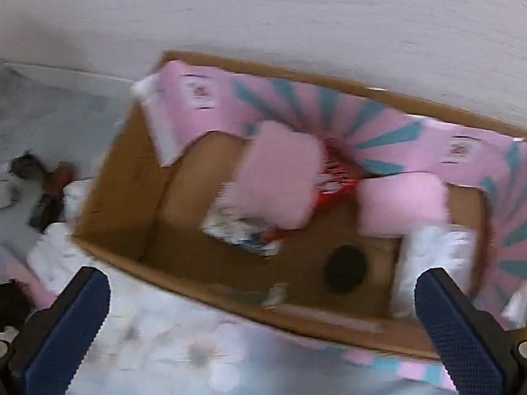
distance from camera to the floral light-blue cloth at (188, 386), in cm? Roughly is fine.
Somewhere near 24 cm.
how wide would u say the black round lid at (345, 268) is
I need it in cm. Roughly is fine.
I'd estimate 4 cm.
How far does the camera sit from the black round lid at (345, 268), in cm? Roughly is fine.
The depth is 27 cm.
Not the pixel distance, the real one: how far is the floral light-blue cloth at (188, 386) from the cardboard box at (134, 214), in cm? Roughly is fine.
approx 15 cm
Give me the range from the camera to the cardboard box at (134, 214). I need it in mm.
That's 286 mm.
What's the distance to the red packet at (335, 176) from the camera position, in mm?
That's 293 mm.
